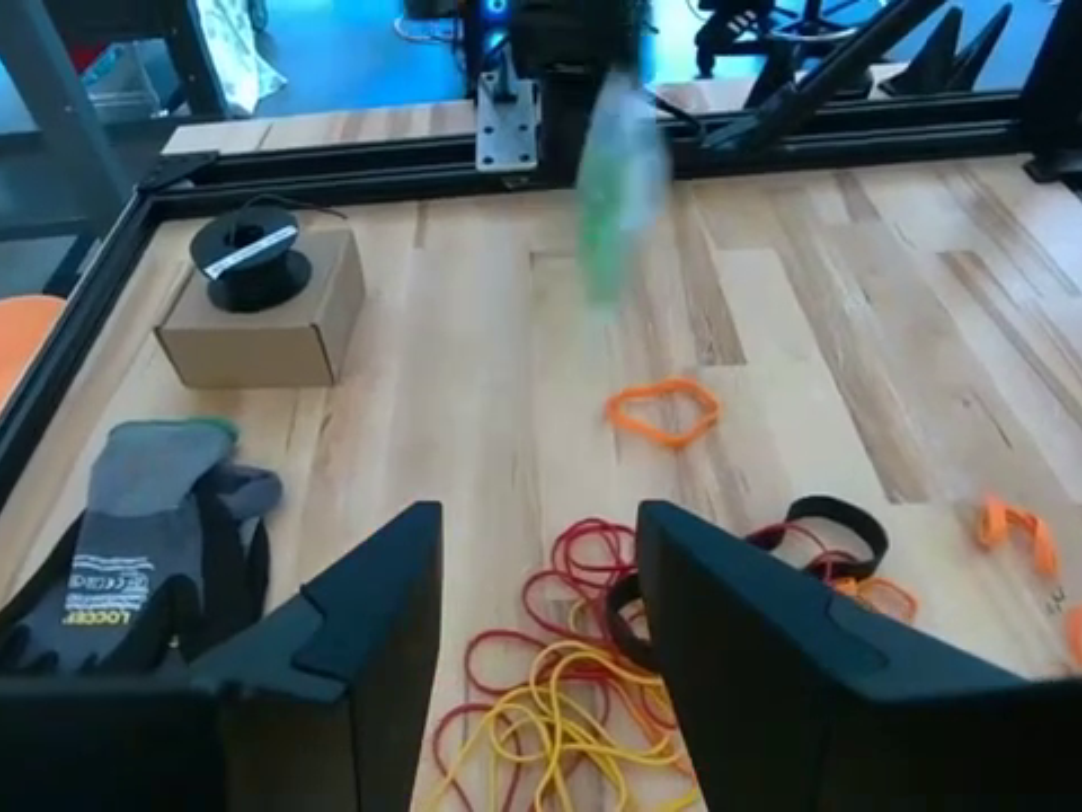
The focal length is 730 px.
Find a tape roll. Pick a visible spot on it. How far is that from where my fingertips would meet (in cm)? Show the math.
Where the fingertips would meet: at (548, 540), depth ≈ 11.0 cm
Tape roll: at (262, 294), depth ≈ 44.5 cm
Ahead = object depth - fingertip depth = 44.5 - 11.0 = 33.5 cm
Right of the fingertips ≈ -14.3 cm
Down from the fingertips ≈ -9.1 cm
Straight-line distance = √(ahead² + right² + down²) = √(33.5² + (-14.3)² + (-9.1)²) = 37.5 cm
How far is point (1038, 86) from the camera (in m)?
0.539
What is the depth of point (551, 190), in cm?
60.6
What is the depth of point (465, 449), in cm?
42.3
